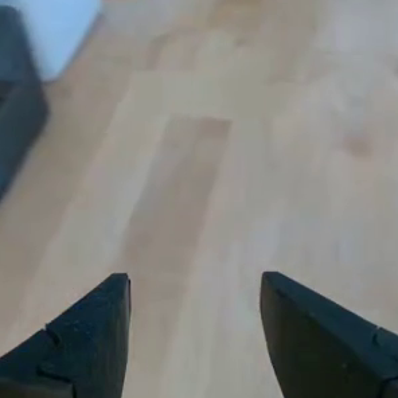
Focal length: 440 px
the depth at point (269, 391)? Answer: 210 millimetres
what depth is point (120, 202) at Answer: 289 millimetres
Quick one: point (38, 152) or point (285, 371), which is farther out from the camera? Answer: Point (38, 152)
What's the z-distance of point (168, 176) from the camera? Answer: 299 millimetres
